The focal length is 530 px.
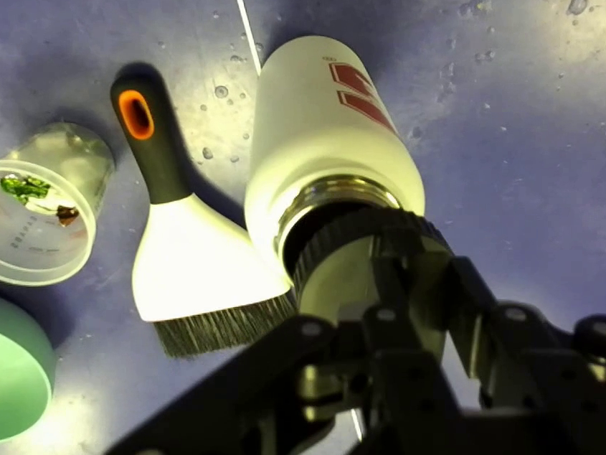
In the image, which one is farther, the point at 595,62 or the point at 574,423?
the point at 595,62

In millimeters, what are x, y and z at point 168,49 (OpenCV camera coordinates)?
(-101, -135, 405)

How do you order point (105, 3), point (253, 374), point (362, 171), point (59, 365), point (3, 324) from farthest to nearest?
point (59, 365) → point (3, 324) → point (105, 3) → point (362, 171) → point (253, 374)

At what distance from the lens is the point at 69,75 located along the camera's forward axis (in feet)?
1.352

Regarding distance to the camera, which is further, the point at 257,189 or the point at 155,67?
the point at 155,67

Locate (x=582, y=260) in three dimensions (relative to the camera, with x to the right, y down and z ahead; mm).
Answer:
(287, 34, 530)

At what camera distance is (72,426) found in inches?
24.40

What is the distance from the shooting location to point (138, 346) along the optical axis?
1.835 ft

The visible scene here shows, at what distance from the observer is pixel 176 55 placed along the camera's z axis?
1.335ft

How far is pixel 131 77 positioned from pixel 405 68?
0.212 m

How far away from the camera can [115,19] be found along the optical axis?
15.45 inches

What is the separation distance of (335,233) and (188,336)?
383mm

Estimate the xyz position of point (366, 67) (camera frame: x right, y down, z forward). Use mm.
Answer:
(51, -127, 418)

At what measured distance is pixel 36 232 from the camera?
413 millimetres

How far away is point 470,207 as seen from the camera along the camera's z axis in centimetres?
49.1

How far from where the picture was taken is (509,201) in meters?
0.489

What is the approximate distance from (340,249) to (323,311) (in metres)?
0.021

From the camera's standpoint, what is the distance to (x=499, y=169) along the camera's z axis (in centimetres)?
47.1

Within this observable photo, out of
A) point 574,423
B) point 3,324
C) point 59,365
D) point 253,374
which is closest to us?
point 574,423

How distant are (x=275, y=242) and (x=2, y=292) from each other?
15.60 inches

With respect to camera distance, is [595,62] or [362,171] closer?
[362,171]

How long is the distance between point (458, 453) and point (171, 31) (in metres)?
0.388

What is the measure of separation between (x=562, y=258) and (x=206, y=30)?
0.403 m
